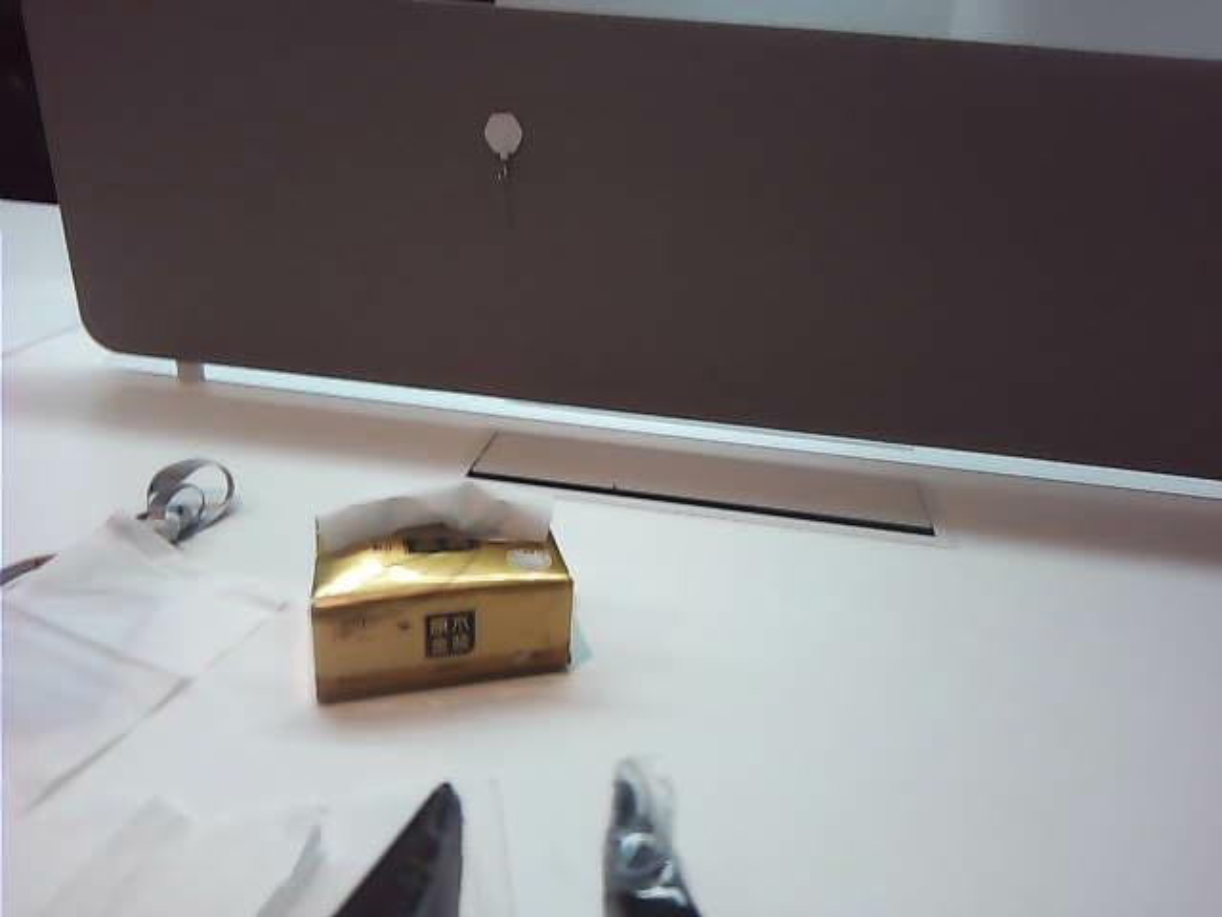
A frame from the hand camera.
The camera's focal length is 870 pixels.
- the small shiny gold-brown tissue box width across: 4 in.
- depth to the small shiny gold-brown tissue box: 18 in.
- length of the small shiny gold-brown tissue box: 5 in.
